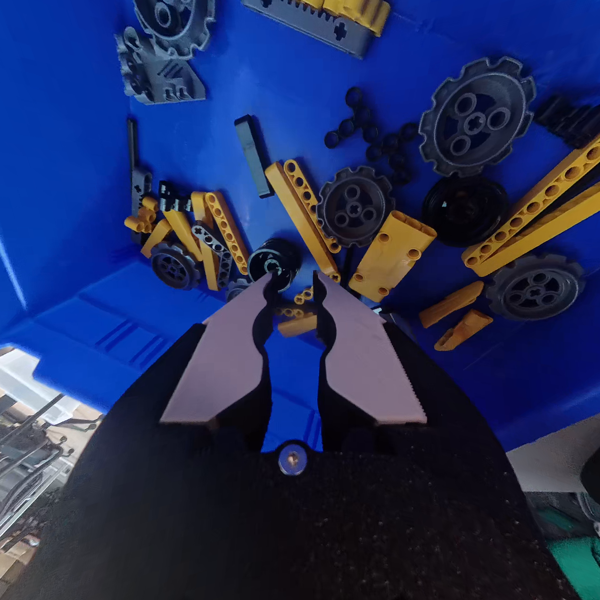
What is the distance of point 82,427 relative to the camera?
235.4 cm

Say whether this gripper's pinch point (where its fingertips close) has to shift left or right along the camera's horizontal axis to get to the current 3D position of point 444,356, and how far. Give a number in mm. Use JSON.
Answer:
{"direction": "right", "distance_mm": 103}

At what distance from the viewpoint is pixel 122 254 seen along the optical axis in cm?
19.0

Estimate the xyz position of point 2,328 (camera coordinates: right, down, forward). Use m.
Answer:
(-0.165, 0.016, 0.139)

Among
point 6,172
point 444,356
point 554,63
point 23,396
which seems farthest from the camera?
point 23,396

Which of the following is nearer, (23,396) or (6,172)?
(6,172)

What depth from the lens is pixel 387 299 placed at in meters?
0.166

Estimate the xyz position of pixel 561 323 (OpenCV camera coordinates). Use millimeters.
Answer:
(137, 12, 132)

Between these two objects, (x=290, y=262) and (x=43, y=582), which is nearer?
(x=43, y=582)

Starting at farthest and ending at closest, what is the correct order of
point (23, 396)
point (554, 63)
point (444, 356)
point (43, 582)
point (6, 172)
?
point (23, 396), point (444, 356), point (6, 172), point (554, 63), point (43, 582)

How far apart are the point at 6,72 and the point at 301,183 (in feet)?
0.402

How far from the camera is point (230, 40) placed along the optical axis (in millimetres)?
114

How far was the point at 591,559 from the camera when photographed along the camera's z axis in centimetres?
140.9

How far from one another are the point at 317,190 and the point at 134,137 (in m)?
0.113

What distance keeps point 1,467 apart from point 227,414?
9.615ft

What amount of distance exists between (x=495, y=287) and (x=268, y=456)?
14.2 cm

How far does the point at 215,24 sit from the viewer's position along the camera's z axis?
112 mm

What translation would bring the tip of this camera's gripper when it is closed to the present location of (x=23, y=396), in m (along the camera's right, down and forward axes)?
(-1.789, 0.636, 1.475)

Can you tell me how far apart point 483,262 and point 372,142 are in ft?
0.271

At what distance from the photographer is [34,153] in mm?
115

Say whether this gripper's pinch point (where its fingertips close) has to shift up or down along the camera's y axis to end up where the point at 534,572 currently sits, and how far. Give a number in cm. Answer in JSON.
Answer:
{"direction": "down", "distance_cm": 5.9}

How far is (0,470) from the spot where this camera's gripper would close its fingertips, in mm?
2800

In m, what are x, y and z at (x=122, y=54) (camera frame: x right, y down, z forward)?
(-0.086, -0.118, 0.121)

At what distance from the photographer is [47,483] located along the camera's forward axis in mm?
2903

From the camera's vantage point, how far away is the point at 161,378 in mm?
74

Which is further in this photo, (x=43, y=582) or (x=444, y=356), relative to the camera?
(x=444, y=356)

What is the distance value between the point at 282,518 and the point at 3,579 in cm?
593.6
